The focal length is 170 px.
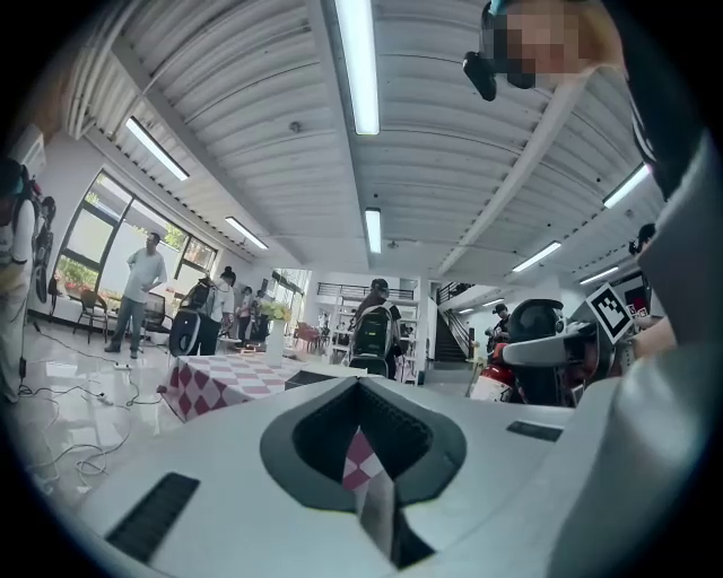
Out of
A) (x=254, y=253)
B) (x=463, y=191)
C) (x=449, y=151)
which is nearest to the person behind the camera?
(x=449, y=151)

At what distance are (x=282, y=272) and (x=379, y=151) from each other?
13.787 feet

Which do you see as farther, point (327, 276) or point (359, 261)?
point (327, 276)

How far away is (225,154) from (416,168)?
2.543m

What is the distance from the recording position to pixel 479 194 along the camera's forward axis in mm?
1919

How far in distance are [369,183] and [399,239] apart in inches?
50.56

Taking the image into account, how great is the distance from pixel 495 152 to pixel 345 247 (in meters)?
3.290

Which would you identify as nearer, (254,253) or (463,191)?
(463,191)

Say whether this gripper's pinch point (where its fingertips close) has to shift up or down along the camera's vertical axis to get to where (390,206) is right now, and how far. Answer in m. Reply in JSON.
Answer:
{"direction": "up", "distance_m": 1.346}

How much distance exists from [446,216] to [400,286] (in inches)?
110.19

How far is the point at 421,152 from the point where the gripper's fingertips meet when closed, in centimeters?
223.7

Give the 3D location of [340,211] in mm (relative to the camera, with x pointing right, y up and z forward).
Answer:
(-374, 1310, 2745)

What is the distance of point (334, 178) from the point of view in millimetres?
2080

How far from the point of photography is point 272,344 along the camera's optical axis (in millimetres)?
823

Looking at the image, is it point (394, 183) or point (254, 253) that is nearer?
point (394, 183)

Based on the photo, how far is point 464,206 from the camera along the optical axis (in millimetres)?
2194

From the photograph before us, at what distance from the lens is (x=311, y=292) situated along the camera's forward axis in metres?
5.408

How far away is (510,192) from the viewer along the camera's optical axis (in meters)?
1.523

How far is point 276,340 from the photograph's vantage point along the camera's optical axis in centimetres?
83.7

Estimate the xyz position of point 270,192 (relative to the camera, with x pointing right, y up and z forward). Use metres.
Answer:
(-1.495, 1.564, 2.363)

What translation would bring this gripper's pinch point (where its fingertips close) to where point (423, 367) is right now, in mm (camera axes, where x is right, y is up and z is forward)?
(1354, -1734, 3413)

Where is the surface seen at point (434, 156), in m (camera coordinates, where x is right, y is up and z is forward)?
(0.813, 1.502, 1.565)

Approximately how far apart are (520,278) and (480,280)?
125.1 centimetres

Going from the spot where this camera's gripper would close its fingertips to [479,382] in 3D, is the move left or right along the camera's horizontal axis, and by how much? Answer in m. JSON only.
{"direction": "right", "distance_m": 0.141}

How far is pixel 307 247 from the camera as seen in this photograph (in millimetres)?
4150

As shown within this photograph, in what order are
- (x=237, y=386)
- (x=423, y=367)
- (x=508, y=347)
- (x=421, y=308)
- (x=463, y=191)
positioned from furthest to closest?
(x=421, y=308)
(x=423, y=367)
(x=463, y=191)
(x=237, y=386)
(x=508, y=347)

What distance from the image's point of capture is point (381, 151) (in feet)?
5.348
